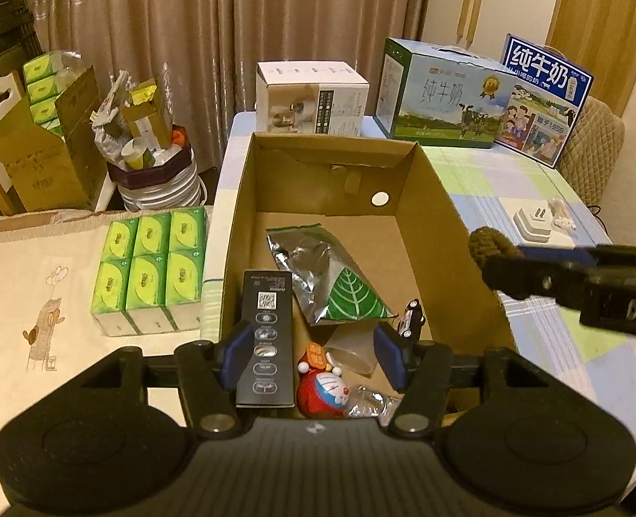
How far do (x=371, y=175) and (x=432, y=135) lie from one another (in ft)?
0.99

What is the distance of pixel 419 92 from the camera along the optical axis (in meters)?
0.54

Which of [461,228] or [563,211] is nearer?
[461,228]

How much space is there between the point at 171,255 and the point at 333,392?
19.26 inches

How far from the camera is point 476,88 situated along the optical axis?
548 mm

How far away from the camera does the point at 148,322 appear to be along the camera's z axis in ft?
1.87

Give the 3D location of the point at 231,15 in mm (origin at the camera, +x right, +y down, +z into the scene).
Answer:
(-358, -1005, 1065)

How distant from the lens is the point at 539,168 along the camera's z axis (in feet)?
2.17

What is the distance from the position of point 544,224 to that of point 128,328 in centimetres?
79.5

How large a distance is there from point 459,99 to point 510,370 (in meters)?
0.64

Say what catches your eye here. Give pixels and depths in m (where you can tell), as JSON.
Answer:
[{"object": "green leaf", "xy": [353, 299], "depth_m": 0.315}, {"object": "full bin", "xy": [151, 161], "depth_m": 0.898}, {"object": "clear cup", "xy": [350, 354]}, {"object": "small toy car", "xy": [412, 319], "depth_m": 0.340}, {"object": "brown braided rope", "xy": [488, 243]}, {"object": "white carton", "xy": [310, 97], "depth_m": 0.508}]

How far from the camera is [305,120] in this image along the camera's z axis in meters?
0.54

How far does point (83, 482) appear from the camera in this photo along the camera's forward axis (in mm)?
35

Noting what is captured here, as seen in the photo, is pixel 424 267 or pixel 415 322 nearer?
pixel 415 322

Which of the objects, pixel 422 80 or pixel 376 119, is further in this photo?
pixel 376 119

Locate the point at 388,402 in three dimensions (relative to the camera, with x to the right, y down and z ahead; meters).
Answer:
(0.063, 0.127, 0.269)

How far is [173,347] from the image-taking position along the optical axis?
0.59m

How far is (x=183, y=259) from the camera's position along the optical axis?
61.9 centimetres
